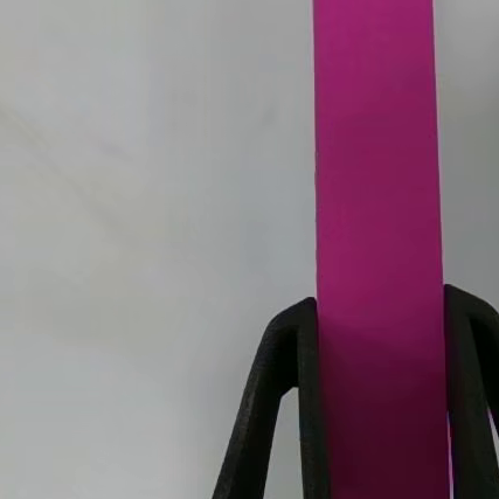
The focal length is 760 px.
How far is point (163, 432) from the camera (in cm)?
18.1
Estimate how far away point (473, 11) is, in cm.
18.9
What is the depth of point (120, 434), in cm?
18.2
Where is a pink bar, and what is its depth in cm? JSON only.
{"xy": [379, 251], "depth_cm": 11.8}
